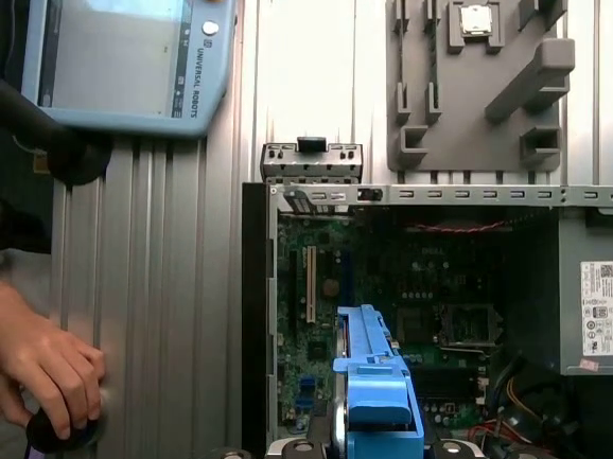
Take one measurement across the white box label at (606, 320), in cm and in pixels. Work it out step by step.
Actual size: about 7.7 cm
Edges: (605, 262), (608, 355)
Size in pixels = sqrt((608 - 605)^2 + (355 - 262)^2) = 93 px
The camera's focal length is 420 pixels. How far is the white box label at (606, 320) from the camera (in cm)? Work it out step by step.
Depth = focal length * actual size / size in pixels = 420 * 7.7 / 93 = 34.8 cm
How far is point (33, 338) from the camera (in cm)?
44.9
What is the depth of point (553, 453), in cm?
45.1
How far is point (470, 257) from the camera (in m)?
0.481
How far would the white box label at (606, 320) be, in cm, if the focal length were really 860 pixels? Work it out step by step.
Depth = focal length * actual size / size in pixels = 860 * 7.7 / 93 = 71.2 cm
